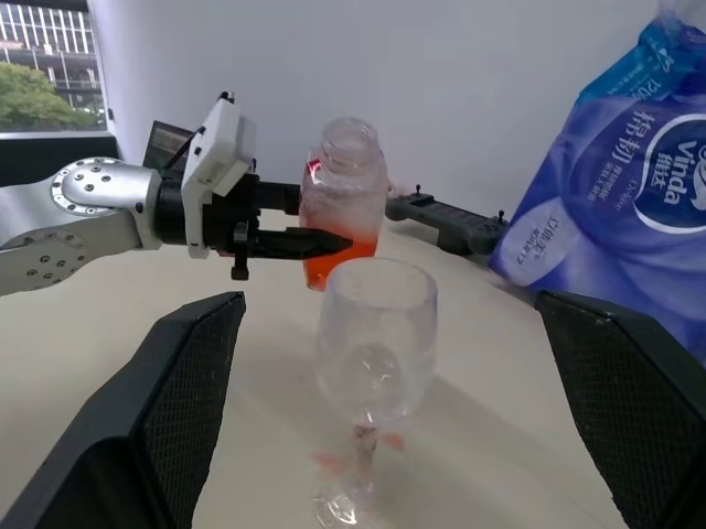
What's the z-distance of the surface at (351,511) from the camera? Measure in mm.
299 millimeters.
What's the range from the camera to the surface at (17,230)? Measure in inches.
11.0 inches.
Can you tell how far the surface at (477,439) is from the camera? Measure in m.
0.371 meters.
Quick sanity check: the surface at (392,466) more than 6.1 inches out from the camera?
Yes.
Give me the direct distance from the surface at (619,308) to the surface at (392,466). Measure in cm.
29.5 centimeters.
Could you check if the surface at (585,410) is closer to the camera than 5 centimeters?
No.
